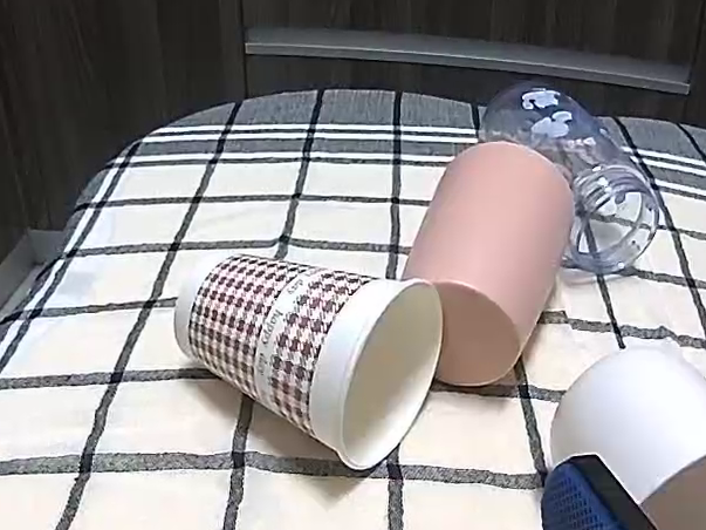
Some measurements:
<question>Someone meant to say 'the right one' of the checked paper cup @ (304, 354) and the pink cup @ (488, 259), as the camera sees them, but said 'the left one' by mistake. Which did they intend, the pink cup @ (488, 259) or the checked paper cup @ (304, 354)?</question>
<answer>The pink cup</answer>
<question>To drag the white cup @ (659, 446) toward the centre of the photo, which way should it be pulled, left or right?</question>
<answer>Left</answer>
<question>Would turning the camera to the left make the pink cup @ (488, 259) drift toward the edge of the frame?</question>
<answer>Yes</answer>
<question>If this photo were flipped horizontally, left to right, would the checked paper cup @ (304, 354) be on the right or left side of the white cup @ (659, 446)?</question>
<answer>Right</answer>
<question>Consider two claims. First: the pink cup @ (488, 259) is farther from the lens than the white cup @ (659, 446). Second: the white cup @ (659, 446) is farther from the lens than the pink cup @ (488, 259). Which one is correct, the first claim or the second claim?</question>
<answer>The first claim</answer>
